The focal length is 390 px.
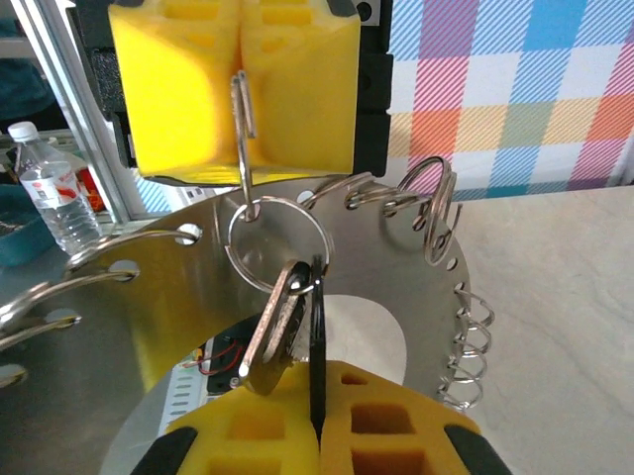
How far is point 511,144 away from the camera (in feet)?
2.454

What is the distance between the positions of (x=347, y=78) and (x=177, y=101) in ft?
0.103

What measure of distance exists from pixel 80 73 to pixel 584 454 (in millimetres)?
815

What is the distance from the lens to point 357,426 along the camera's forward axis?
72 millimetres

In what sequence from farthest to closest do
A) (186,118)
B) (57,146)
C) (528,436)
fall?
(57,146) > (528,436) > (186,118)

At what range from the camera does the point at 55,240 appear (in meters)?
0.686

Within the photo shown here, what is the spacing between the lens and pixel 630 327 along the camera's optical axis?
497 millimetres

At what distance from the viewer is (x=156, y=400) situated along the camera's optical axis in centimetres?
45.3

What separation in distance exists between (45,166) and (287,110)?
2.166ft

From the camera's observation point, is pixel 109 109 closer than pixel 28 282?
Yes

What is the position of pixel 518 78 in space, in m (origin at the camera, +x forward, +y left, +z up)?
(0.669, -0.358, 0.278)

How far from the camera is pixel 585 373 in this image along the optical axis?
17.67 inches

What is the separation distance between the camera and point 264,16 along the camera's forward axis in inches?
3.10

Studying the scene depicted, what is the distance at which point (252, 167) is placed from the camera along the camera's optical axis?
65mm

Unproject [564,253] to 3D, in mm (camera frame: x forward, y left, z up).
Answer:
(611, -399, -24)

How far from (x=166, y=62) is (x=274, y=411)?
64mm

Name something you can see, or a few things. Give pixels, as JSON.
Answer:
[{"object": "key", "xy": [316, 327]}]

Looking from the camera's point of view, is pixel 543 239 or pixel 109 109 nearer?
pixel 109 109
